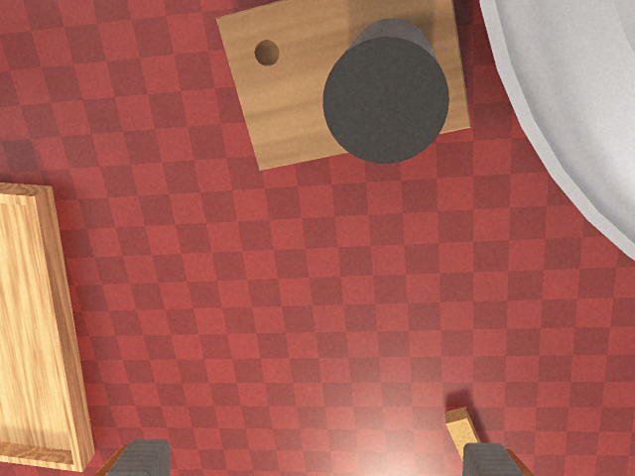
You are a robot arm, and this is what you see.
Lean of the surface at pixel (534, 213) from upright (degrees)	90 deg
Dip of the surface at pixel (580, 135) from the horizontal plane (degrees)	40 deg
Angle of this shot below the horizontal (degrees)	65 deg
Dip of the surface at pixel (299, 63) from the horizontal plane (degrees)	0 deg
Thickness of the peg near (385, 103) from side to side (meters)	0.024 meters
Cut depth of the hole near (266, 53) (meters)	0.003 meters
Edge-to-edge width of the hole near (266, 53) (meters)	0.008 meters
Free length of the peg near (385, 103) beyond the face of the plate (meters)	0.067 meters
